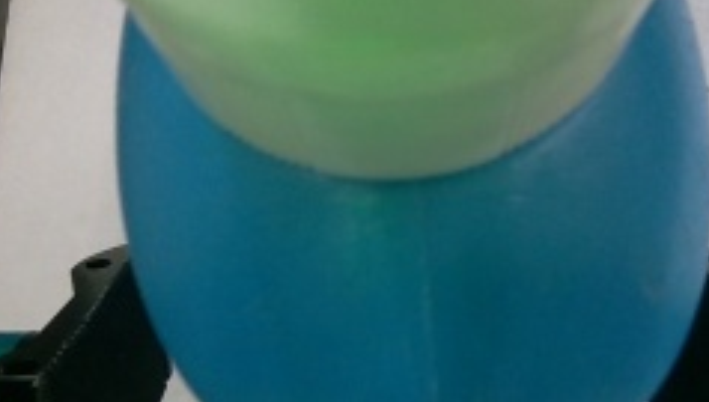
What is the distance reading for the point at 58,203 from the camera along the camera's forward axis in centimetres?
23.6

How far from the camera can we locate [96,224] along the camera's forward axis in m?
0.231

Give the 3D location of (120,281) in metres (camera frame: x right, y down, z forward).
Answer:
(-0.032, 0.011, 0.086)

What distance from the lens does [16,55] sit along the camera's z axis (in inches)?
10.33

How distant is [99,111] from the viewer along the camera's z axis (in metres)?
0.249

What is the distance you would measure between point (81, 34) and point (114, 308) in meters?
0.213

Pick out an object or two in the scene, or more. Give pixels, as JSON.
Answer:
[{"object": "cap", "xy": [385, 16]}]

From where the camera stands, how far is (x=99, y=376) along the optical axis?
0.077 meters

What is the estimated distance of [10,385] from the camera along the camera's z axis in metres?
0.064

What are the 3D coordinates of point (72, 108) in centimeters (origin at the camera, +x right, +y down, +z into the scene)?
(-11.0, -3.6, 25.0)

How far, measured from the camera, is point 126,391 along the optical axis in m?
0.085

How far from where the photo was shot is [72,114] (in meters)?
0.250
